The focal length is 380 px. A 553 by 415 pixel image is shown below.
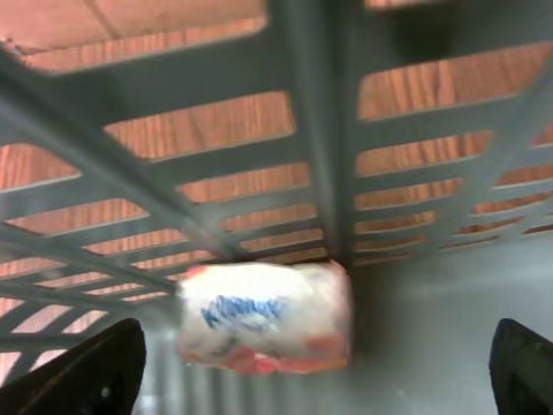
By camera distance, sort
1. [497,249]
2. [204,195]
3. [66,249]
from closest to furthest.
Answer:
[204,195] < [66,249] < [497,249]

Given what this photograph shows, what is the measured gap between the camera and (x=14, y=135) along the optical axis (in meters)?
0.052

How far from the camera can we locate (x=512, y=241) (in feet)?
0.520

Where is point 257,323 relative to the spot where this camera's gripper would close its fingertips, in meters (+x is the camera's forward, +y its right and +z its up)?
(0.014, -0.014, 0.001)

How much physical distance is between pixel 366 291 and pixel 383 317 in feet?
0.048

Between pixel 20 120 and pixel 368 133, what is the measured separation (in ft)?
0.162

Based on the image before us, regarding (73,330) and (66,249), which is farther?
(73,330)

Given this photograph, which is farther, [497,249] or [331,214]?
[497,249]

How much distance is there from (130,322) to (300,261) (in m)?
0.067

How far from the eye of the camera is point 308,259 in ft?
0.479

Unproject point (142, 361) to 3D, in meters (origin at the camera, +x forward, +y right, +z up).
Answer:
(0.102, -0.035, -0.041)

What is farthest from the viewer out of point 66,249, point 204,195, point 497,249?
point 497,249

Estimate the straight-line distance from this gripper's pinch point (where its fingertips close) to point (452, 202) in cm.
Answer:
5.5

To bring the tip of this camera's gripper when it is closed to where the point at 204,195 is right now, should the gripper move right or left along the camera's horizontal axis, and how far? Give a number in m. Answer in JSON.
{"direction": "left", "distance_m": 0.023}

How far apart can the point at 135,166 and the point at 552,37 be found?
6.4cm

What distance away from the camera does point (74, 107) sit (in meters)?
0.050

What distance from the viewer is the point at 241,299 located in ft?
0.362

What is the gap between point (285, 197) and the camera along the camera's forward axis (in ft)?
0.280

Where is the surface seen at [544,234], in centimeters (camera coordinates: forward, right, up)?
(15.5, 11.9, -1.2)

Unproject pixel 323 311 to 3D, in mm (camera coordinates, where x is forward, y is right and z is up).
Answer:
(107, 14, -30)

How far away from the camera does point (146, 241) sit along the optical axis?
4.07 inches

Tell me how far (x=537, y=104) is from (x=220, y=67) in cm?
5.1

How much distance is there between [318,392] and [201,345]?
86mm

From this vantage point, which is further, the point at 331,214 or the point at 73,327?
the point at 73,327

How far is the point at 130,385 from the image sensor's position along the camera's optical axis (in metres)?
0.094

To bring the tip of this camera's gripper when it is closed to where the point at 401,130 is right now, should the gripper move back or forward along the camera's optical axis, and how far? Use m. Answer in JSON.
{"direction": "back", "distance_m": 0.032}

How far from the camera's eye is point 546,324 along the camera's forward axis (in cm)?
16.0
